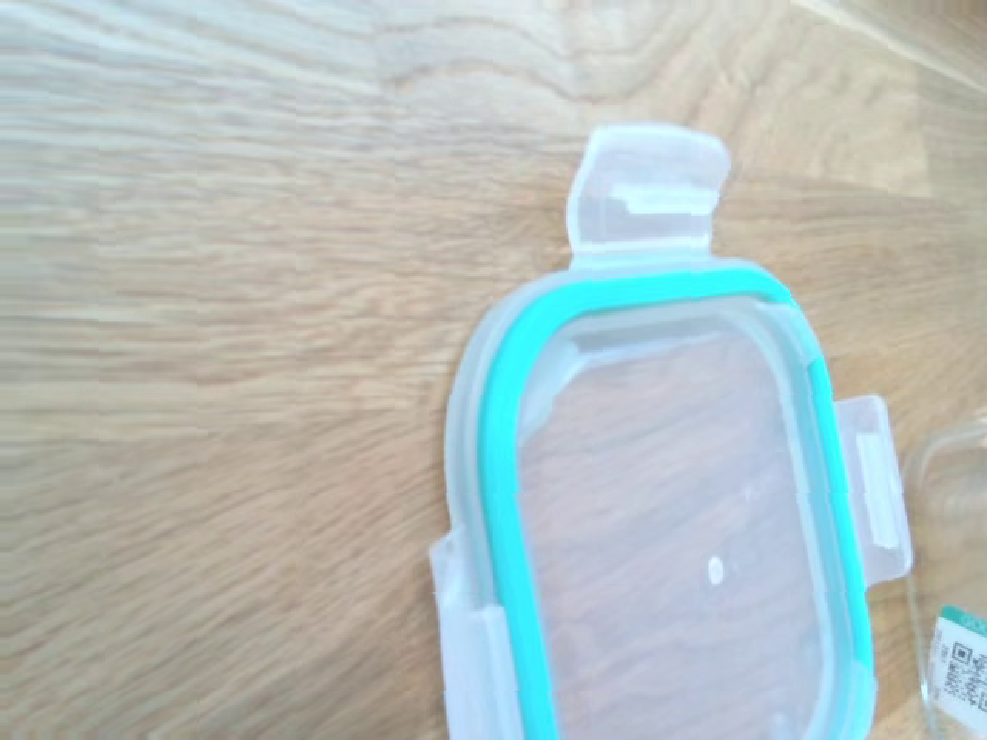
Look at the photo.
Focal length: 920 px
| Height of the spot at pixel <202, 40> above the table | 0.0 inches |
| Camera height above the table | 4.5 inches |
